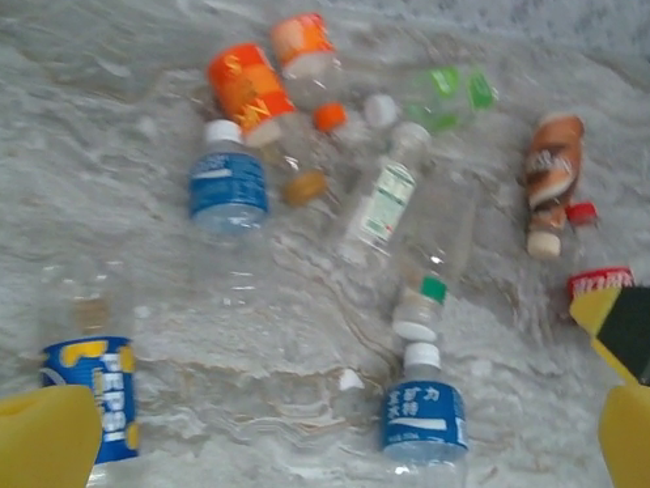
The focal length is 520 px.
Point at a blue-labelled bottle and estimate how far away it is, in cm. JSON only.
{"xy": [423, 414], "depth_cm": 38.5}
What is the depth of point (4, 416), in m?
0.077
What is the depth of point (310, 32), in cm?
50.7
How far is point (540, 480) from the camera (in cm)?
45.7
